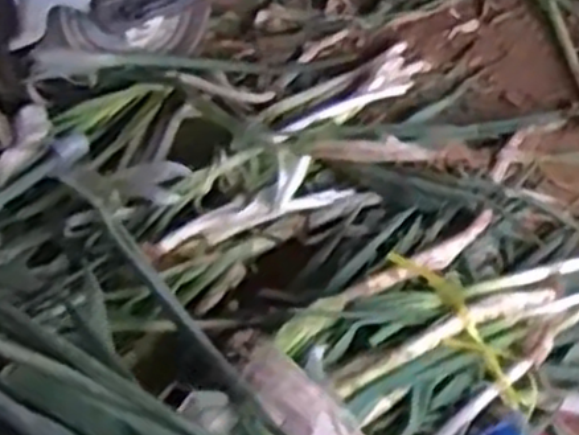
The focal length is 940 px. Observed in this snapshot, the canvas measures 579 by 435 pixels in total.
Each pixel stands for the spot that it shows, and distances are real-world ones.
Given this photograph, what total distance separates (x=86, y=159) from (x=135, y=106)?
0.15m

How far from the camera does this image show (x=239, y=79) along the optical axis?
1940 mm

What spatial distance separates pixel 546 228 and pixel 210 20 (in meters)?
0.88

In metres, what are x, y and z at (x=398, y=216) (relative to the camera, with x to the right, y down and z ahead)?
(0.188, -0.002, 1.604)

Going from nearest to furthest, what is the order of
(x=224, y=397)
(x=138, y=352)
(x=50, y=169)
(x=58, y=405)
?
(x=58, y=405)
(x=224, y=397)
(x=138, y=352)
(x=50, y=169)

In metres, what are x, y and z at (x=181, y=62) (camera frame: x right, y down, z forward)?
(-0.222, -0.325, 1.991)

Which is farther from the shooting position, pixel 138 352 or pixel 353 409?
pixel 138 352

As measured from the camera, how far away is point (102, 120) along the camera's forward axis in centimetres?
191.3

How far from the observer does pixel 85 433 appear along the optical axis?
0.96 m

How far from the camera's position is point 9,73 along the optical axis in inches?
73.80

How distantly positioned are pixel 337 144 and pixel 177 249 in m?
0.35

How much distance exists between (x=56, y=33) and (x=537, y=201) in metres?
0.98

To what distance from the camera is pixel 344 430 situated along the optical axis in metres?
1.32

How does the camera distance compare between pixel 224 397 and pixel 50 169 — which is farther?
pixel 50 169

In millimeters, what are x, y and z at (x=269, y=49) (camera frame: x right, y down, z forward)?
(-42, -352, 1962)

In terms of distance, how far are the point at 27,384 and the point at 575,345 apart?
0.82 metres

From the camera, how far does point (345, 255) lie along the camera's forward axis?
5.040ft

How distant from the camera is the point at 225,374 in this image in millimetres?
1346

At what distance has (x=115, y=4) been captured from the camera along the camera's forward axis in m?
1.79

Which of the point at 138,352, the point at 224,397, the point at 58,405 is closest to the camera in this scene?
the point at 58,405

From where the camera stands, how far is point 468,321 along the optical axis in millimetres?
1391

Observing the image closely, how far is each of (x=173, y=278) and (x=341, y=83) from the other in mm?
556
